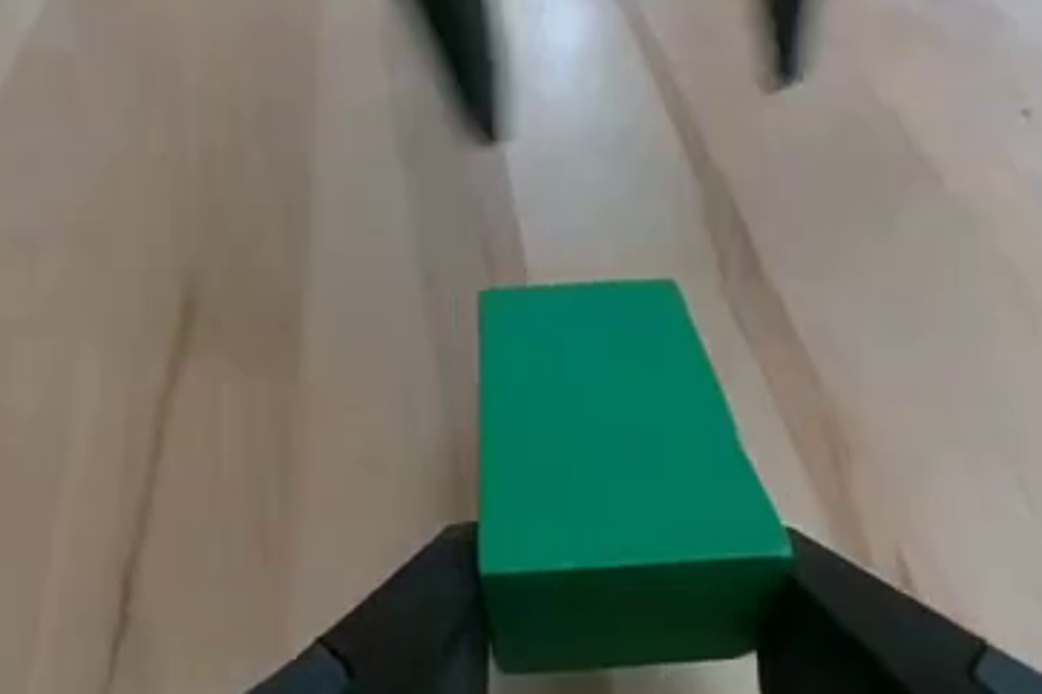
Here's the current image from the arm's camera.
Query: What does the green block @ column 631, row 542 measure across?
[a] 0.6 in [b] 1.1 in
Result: b
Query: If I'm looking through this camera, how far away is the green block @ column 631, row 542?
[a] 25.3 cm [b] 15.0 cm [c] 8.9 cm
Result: c
